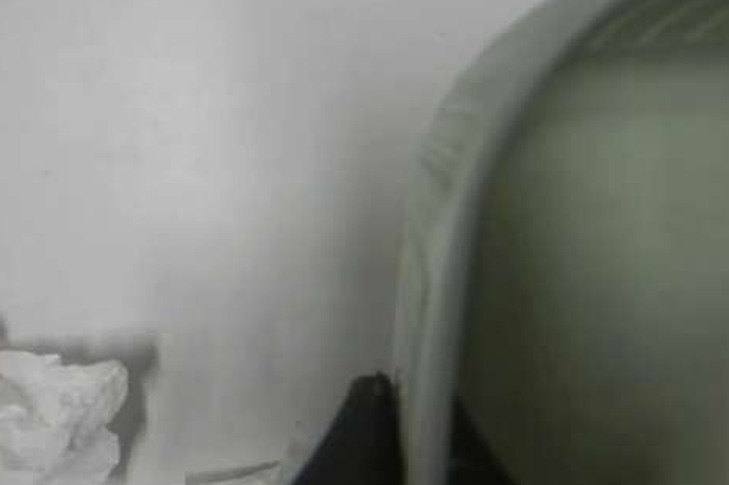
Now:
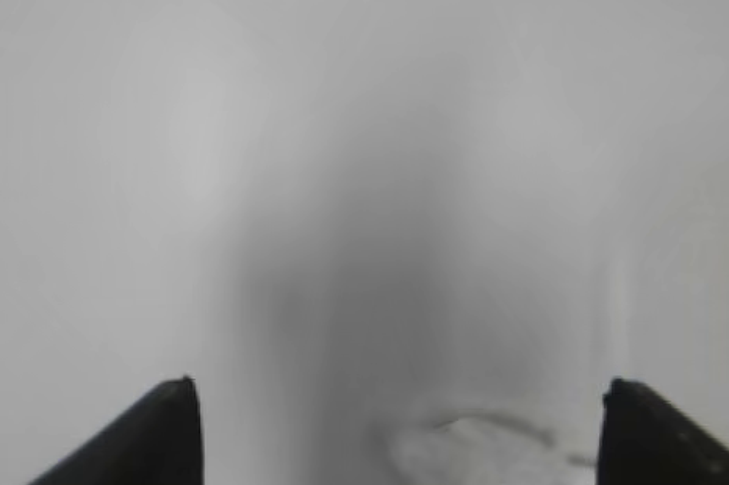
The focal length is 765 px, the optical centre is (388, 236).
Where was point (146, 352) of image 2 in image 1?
out of view
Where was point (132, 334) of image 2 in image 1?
out of view
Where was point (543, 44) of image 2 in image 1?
out of view
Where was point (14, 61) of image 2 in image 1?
out of view
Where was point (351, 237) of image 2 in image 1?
out of view
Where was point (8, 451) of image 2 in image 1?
out of view
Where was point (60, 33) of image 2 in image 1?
out of view
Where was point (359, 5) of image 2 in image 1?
out of view
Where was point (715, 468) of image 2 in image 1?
on the gripper
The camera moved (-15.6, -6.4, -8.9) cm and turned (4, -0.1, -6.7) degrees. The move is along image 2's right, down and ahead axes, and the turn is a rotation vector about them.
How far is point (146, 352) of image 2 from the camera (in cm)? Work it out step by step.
Match in image 1: out of view, so can't triangulate
Depth ~ 27.6 cm
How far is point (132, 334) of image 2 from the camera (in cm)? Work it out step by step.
Match in image 1: out of view, so can't triangulate
Depth ~ 27.5 cm
